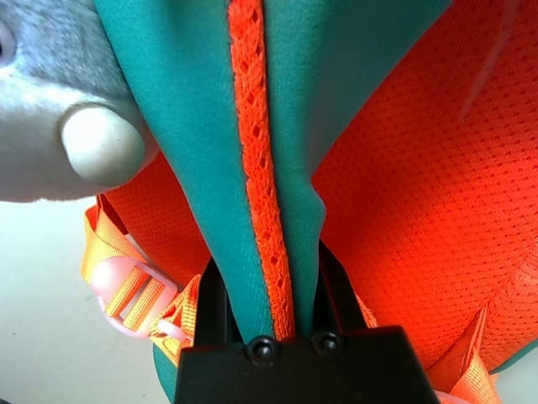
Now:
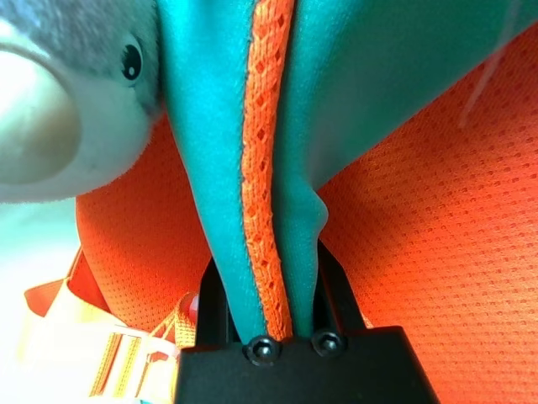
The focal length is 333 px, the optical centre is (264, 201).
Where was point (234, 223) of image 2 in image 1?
moved
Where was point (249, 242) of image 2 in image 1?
moved
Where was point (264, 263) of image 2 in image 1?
moved
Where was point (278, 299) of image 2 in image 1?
moved
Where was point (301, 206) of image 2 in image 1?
on the gripper
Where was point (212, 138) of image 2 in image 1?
moved
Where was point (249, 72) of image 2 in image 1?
moved
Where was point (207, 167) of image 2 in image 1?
moved
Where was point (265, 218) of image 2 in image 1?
moved
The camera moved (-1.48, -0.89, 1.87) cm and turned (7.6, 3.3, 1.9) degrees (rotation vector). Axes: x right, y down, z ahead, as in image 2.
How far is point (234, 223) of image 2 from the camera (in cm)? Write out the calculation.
Match in image 1: it moved, so can't triangulate
Depth by eye: about 7.1 cm
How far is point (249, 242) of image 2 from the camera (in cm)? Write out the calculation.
Match in image 1: it moved, so can't triangulate
Depth by eye: about 7.2 cm
